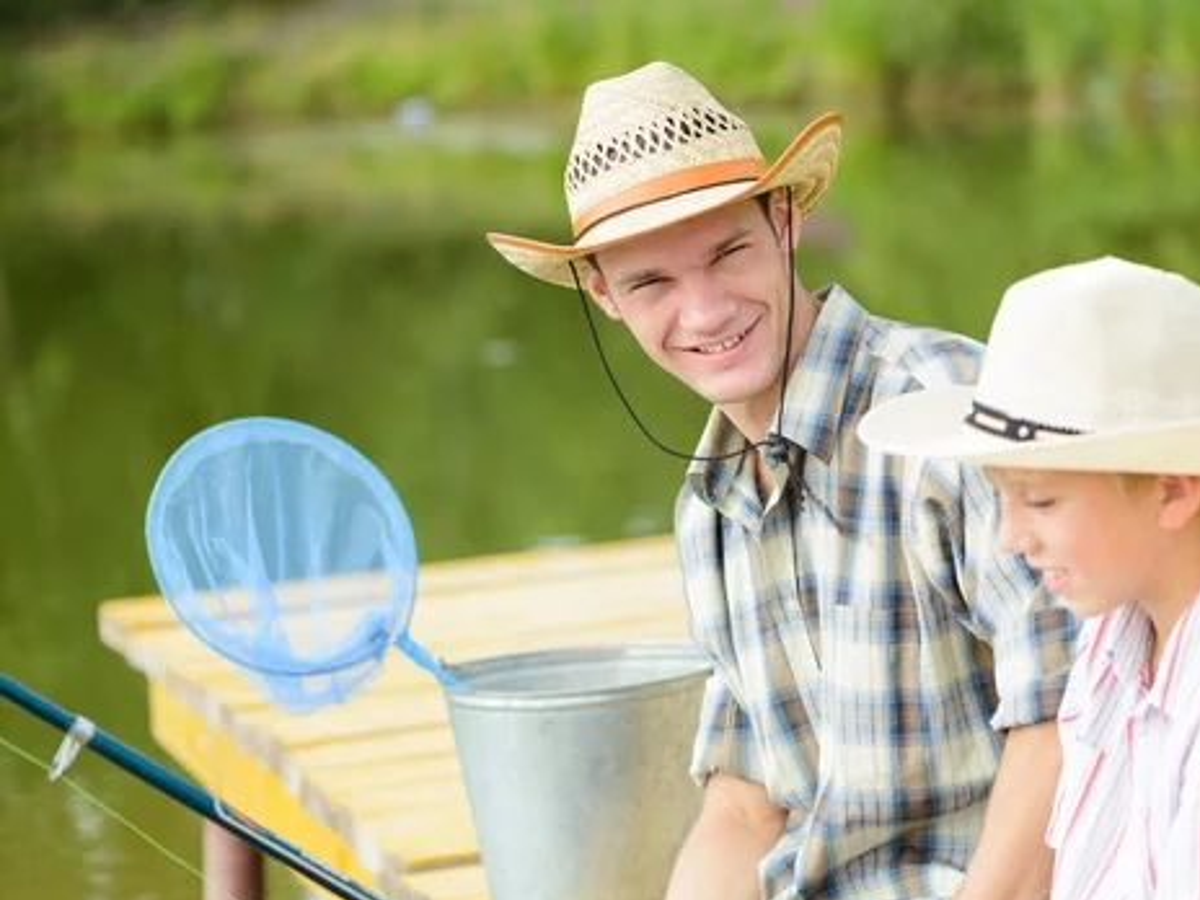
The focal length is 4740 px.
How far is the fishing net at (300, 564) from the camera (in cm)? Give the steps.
Edges: (238, 418), (319, 710)
Actual size ≈ 29.0 cm
Size in pixels = √((319 − 238)² + (710 − 418)²) = 303 px
Distance = focal length × actual size / size in pixels = 4740 × 29.0 / 303 = 453.7 cm
